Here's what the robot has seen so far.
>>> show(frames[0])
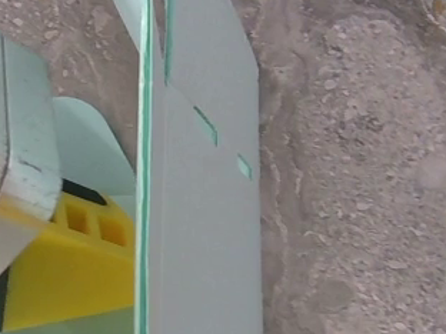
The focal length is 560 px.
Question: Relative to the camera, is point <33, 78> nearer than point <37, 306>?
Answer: Yep

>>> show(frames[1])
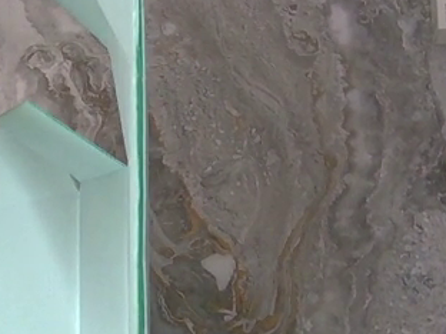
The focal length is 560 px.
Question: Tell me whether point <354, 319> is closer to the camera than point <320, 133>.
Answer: Yep

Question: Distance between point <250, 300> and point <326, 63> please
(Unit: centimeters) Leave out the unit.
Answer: 16.0

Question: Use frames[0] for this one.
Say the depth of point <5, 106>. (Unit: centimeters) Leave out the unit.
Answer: 8.7

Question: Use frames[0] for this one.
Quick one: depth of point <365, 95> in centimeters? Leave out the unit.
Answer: 21.3

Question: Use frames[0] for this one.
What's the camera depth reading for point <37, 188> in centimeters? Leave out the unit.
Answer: 8.6

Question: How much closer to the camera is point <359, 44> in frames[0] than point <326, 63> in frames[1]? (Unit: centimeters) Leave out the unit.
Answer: 15.9

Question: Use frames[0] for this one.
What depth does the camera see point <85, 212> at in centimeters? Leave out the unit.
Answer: 16.4

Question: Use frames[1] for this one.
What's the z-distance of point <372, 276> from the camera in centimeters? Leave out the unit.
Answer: 31.4

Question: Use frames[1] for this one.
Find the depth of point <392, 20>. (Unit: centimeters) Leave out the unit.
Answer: 38.4

